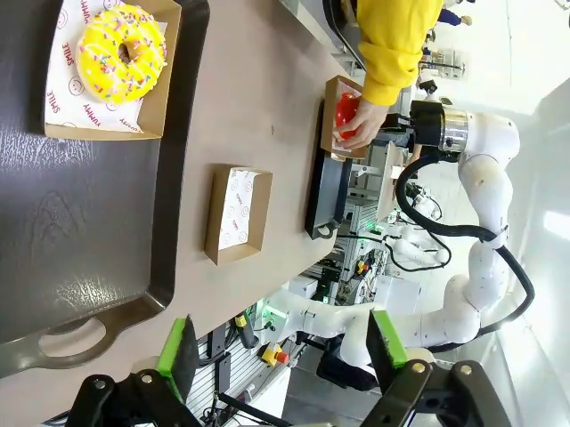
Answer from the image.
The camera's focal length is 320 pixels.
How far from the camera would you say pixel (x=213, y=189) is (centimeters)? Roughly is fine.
~46 cm

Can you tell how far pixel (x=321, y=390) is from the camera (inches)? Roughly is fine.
~143 in

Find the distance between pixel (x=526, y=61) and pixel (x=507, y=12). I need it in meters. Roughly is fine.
~0.82 m

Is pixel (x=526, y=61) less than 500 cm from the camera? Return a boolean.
true

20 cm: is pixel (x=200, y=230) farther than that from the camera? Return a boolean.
true

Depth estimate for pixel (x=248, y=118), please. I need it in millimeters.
~501 mm

